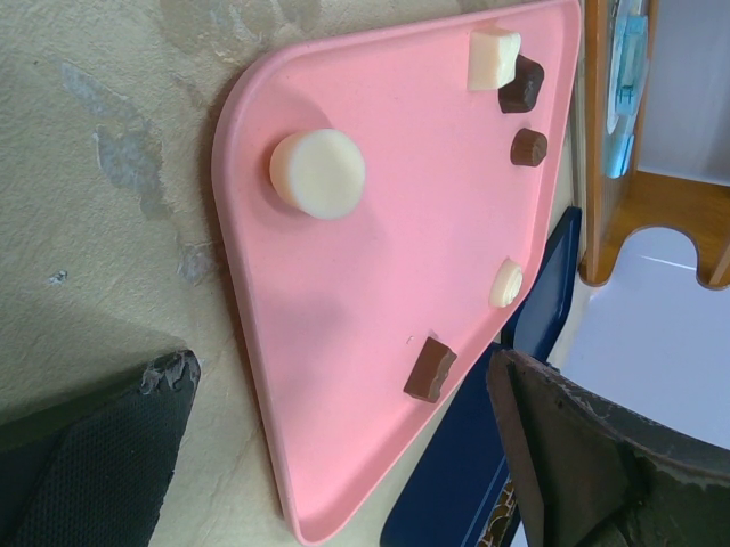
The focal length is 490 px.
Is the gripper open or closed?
Open
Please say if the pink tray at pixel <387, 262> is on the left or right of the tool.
right
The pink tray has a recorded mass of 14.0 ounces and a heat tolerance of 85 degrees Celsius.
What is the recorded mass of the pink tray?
The recorded mass of the pink tray is 14.0 ounces.
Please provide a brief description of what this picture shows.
A pink tray holding several small cream-coloured and brown pieces rests on a worn beige surface, with two dark gripper fingers at the lower edge and dark blue and wooden items nearby.
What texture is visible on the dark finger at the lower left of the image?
A fine, grid-like texture
